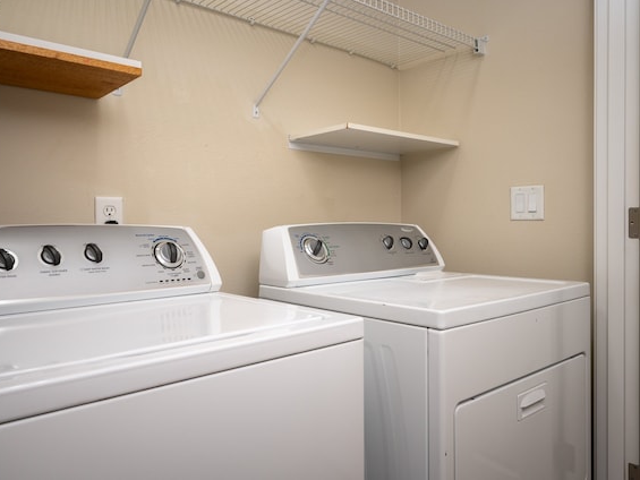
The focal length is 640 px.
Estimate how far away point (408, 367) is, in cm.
179.0
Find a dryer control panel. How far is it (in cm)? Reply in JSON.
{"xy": [343, 253], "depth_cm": 235.2}
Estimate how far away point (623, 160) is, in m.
2.32
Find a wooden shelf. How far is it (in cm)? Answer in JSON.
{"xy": [366, 140], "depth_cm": 276.3}
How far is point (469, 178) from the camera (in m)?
2.87
